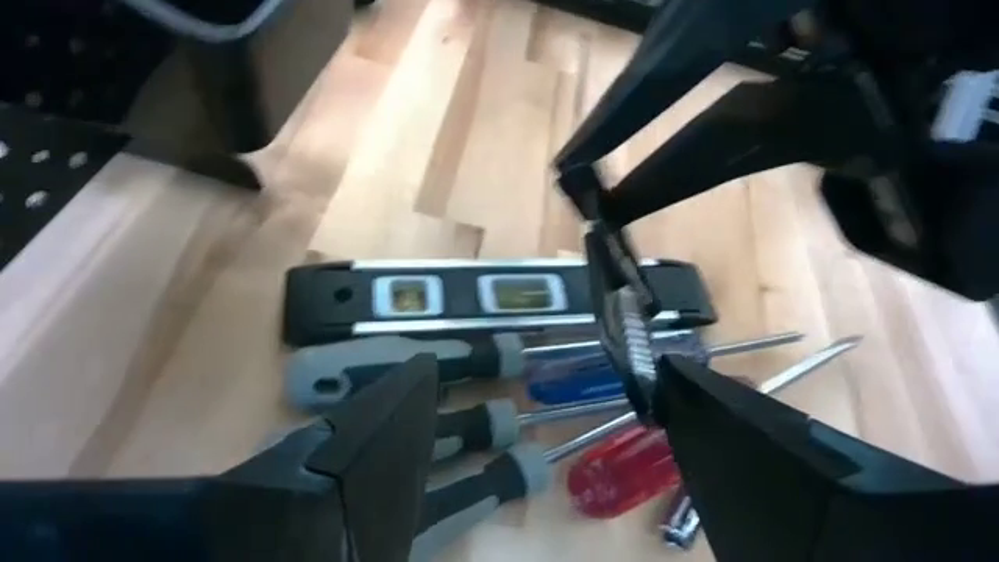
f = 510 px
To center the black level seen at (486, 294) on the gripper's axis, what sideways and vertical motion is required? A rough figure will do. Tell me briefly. Go 20 mm to the left and 36 mm down.
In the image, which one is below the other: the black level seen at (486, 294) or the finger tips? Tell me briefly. The finger tips appear below the black level seen at (486, 294) in the image.
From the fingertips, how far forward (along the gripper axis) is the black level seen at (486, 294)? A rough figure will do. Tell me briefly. Around 141 mm forward.
